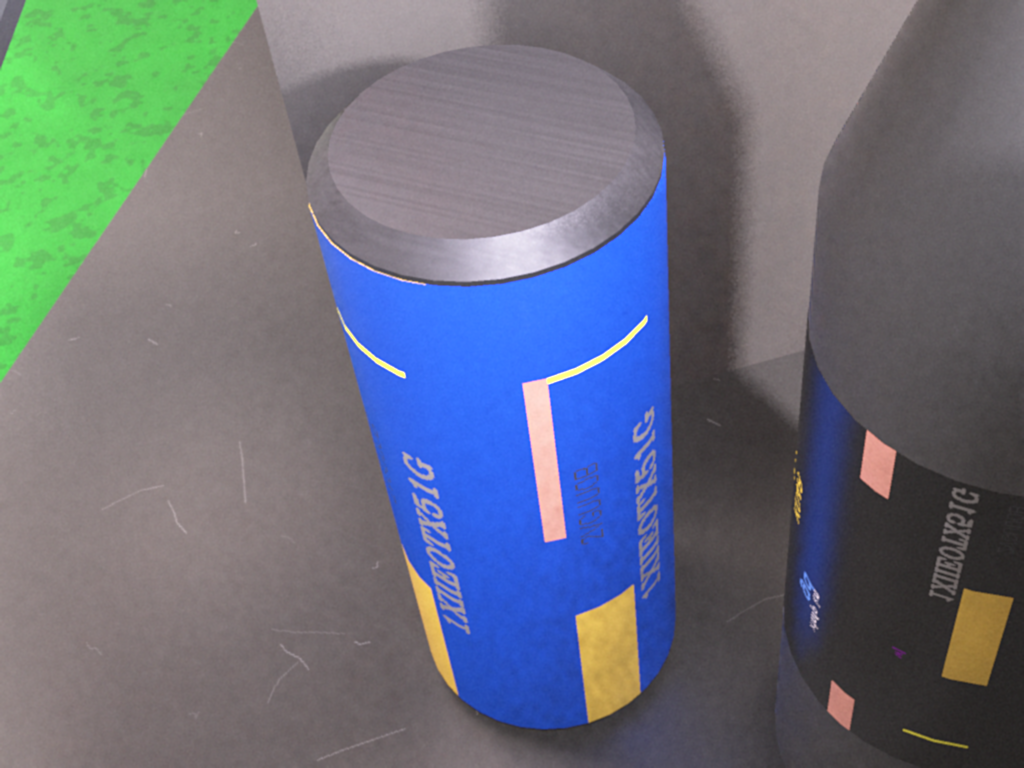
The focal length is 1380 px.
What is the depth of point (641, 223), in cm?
19.4
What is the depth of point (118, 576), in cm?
32.1
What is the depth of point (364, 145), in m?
0.20
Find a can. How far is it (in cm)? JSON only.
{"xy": [514, 366], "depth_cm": 19.9}
